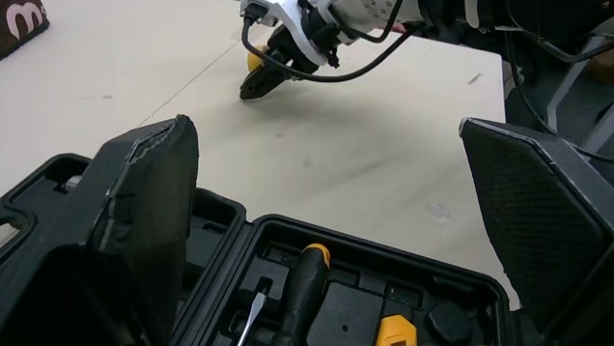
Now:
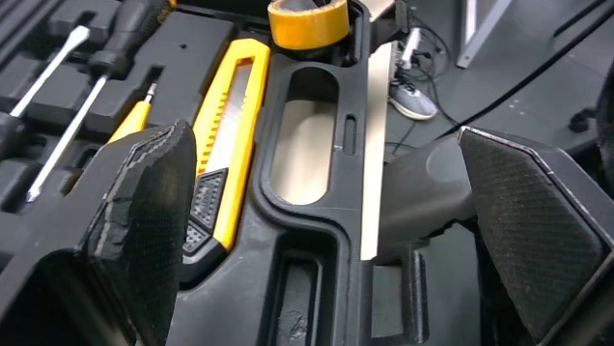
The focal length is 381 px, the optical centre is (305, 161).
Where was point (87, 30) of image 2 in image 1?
[264, 296]
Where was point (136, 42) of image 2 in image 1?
[306, 320]
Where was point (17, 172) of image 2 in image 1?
out of view
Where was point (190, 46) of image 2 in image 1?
[350, 328]
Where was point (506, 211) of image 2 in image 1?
on the gripper
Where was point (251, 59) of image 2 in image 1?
[401, 342]
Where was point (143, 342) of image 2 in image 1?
on the gripper
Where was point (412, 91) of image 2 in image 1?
hidden
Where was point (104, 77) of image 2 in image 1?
out of view
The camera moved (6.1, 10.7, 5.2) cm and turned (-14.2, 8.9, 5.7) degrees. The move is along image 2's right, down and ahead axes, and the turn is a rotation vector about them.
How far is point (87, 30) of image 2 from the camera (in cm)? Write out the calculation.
In image 1: (264, 296)
Lens distortion: small
With the camera's turn undone = (264, 296) rotated by (14.2, -8.9, -5.7) degrees = (215, 205)
Parallax in y = 205 - 30 = 175 px
Pixels from centre = 205 - 161 = 44 px
Depth = (focal length * move down - pixels from centre * move ahead) / parallax = (381 * 10.7 - 44 * 5.2) / 175 = (4076.7 - 228.8) / 175 = 3847.9 / 175 = 22.0 cm
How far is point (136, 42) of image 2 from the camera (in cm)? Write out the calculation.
In image 1: (306, 320)
Lens distortion: small
With the camera's turn undone = (306, 320) rotated by (14.2, -8.9, -5.7) degrees = (259, 221)
Parallax in y = 221 - 42 = 179 px
Pixels from centre = 221 - 161 = 60 px
Depth = (focal length * move down - pixels from centre * move ahead) / parallax = (381 * 10.7 - 60 * 5.2) / 179 = (4076.7 - 312) / 179 = 3764.7 / 179 = 21.0 cm
